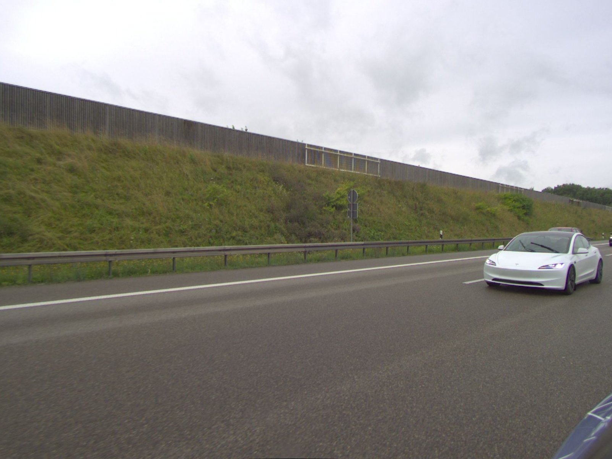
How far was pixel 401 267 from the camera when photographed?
13.8 metres

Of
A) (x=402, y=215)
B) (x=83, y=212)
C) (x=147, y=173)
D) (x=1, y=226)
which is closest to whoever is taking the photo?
(x=1, y=226)

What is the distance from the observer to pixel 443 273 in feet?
40.3

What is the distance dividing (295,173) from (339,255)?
1266 cm

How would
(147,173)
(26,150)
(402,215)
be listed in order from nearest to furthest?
(26,150) → (147,173) → (402,215)

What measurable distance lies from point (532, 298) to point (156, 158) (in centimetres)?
1978

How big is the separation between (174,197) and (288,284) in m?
11.7

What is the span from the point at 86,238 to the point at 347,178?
64.1ft

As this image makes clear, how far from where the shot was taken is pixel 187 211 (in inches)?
723

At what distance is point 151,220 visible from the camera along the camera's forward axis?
56.0ft

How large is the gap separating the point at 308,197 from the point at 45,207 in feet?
48.8

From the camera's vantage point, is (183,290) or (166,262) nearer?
(183,290)

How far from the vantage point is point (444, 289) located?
9185 millimetres

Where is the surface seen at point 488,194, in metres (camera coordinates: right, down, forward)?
(24.90, -4.61, 52.63)

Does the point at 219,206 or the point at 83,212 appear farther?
the point at 219,206

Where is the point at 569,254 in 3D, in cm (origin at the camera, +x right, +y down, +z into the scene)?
(616, 56, 910)

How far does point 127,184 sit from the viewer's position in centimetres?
1834

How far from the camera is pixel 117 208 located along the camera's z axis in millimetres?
16502

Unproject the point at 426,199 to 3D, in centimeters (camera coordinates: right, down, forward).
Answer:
(1192, -293, 3808)

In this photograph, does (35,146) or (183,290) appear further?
(35,146)

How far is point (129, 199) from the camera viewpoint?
17.5m

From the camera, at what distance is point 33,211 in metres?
14.4

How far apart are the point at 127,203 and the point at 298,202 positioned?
994 centimetres
